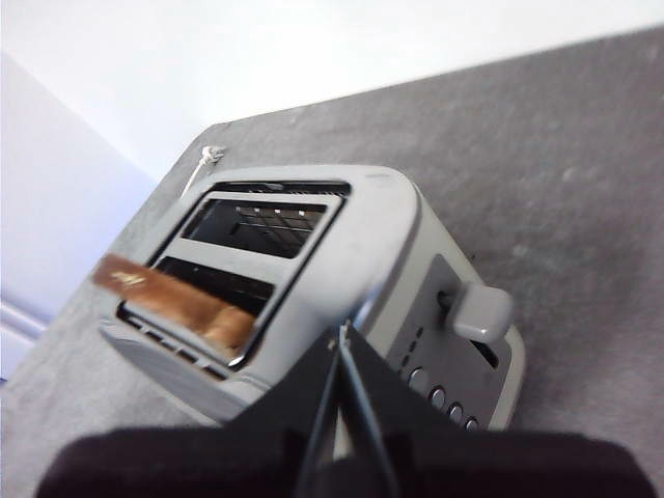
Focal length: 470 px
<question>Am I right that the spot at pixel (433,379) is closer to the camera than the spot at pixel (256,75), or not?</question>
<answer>Yep.</answer>
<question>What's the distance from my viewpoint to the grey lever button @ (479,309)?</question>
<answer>Maybe 216mm.</answer>
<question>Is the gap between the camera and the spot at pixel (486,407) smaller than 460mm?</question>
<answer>Yep.</answer>
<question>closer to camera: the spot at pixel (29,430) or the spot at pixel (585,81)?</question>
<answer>The spot at pixel (585,81) sits closer.</answer>
